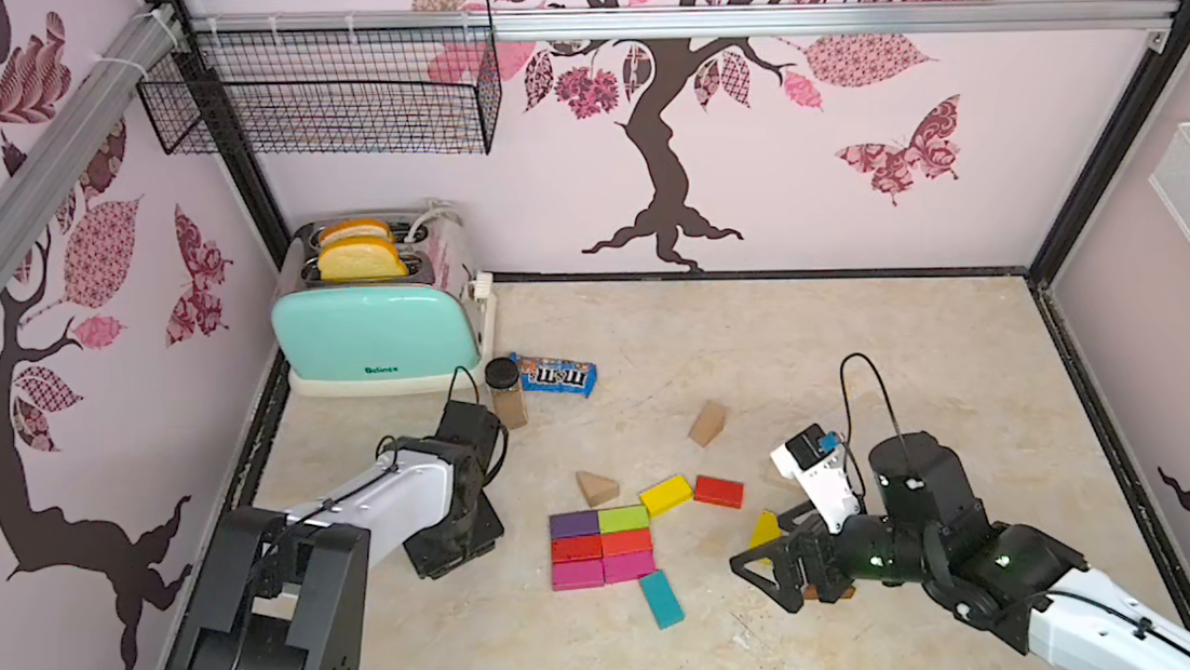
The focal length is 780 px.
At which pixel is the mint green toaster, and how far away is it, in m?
(376, 298), 0.970 m
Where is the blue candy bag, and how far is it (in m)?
(544, 374), 1.100 m
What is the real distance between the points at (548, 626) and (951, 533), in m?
0.478
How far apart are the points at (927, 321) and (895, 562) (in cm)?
60.8
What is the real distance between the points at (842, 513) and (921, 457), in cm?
11.4
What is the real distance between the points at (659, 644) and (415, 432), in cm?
43.1
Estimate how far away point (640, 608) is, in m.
0.899
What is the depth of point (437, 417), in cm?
107.0
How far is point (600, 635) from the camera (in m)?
0.881
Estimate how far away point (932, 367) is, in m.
1.124
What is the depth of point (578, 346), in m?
1.151
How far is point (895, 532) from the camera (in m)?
0.664
